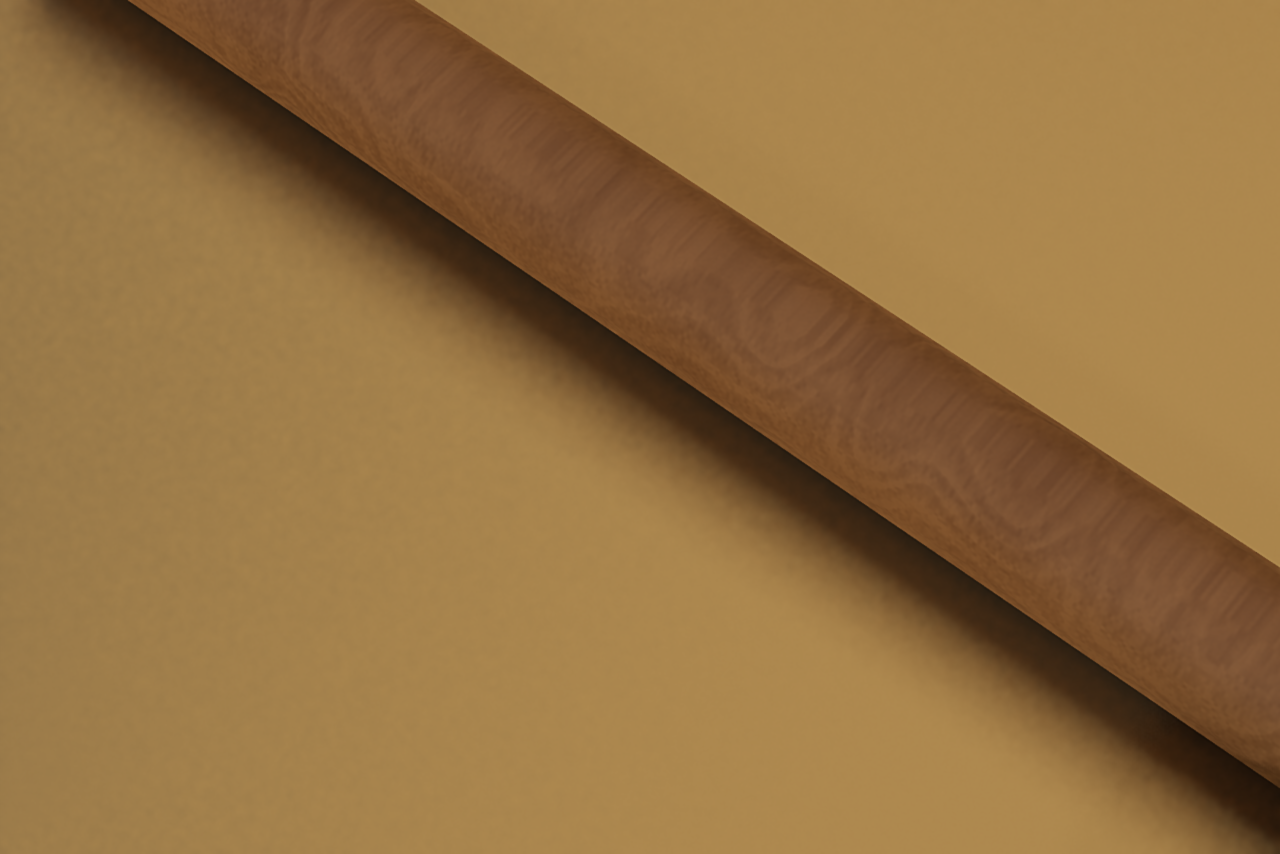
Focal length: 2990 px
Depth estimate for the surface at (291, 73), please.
Looks like 45.5 centimetres.
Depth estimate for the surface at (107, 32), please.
Looks like 48.3 centimetres.
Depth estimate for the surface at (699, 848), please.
Looks like 41.0 centimetres.
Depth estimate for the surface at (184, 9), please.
Looks like 46.4 centimetres.
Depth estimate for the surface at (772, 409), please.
Looks like 42.6 centimetres.
